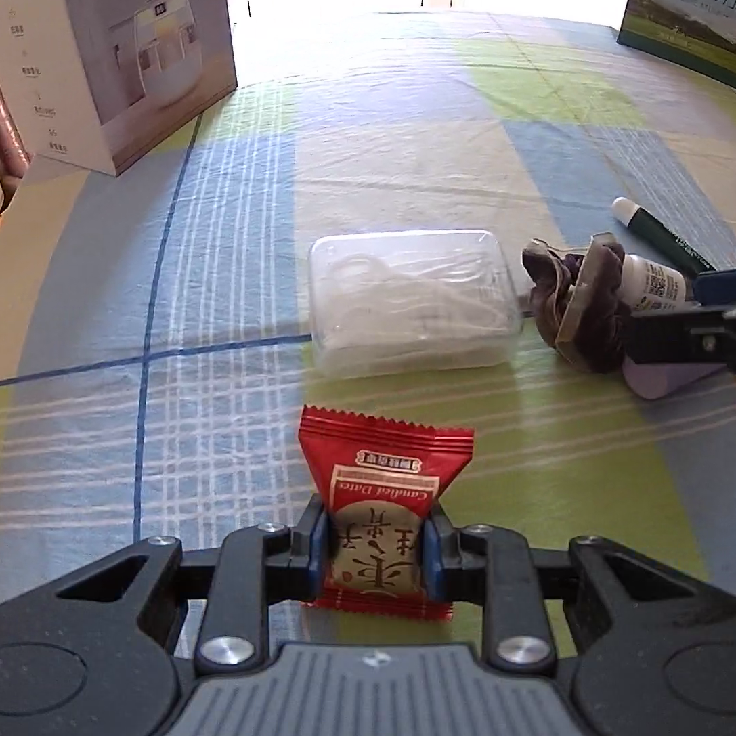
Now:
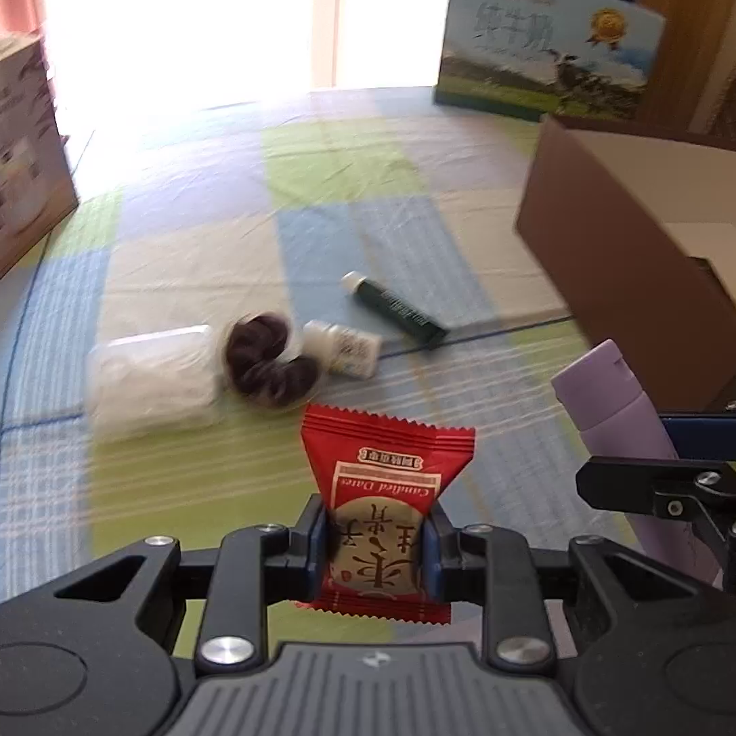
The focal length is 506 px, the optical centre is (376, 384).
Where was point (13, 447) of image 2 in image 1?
[169, 383]
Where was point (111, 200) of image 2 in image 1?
[280, 87]
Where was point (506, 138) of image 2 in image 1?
[699, 89]
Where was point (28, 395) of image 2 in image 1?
[191, 307]
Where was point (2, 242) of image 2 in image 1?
[141, 115]
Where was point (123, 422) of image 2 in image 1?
[374, 351]
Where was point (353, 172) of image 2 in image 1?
[570, 94]
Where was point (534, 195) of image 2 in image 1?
out of view
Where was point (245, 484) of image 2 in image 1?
[550, 449]
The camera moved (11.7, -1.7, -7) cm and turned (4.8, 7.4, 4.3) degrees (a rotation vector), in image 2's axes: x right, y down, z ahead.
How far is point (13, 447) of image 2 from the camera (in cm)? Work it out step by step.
Match in image 1: (169, 383)
Lens distortion: too large to triangulate
Estimated depth: about 25.7 cm
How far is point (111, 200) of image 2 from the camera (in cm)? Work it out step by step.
Match in image 1: (280, 87)
Lens distortion: too large to triangulate
Estimated depth: about 40.6 cm
